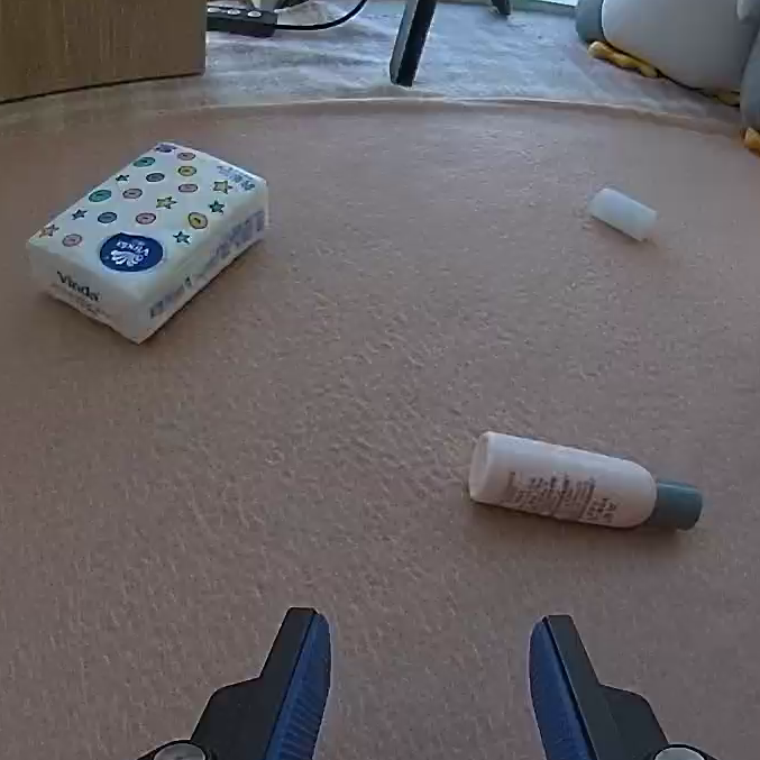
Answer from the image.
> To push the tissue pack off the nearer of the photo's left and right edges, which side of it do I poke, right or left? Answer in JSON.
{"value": "right"}
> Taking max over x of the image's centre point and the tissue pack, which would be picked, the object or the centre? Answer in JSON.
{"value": "the centre"}
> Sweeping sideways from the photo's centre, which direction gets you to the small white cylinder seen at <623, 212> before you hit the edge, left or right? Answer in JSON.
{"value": "right"}
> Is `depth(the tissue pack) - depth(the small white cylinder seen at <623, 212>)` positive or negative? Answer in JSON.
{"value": "negative"}
